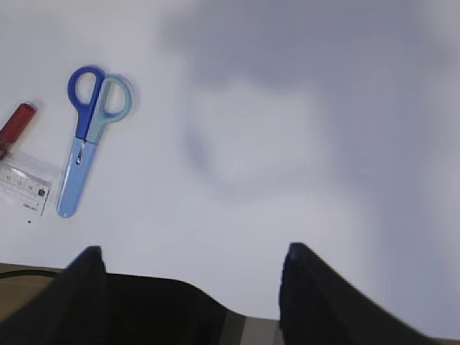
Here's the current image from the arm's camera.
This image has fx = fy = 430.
<question>Left/right offset of the blue scissors seen at <85, 141> with respect to the end effector in metres? Return JSON. Use signs: + is left.</question>
<answer>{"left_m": 0.077}</answer>
<question>How far forward must the end effector still travel before its fingertips draw even with the blue scissors seen at <85, 141> in metres? Return JSON.</question>
<answer>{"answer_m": 0.207}</answer>
